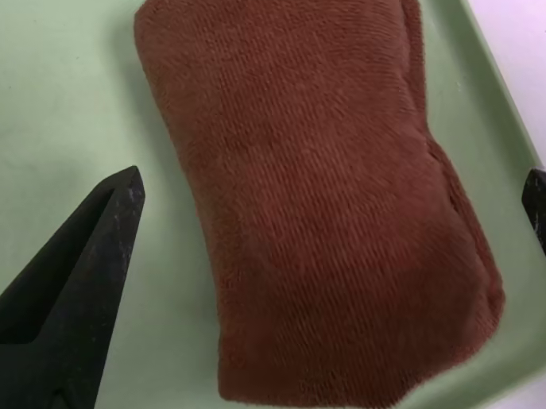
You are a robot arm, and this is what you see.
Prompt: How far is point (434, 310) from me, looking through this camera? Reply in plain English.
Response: From the lens, point (434, 310) is about 126 mm away.

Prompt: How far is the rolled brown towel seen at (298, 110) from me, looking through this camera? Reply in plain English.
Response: From the lens, the rolled brown towel seen at (298, 110) is about 125 mm away.

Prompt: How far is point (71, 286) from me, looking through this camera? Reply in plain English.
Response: From the lens, point (71, 286) is about 85 mm away.

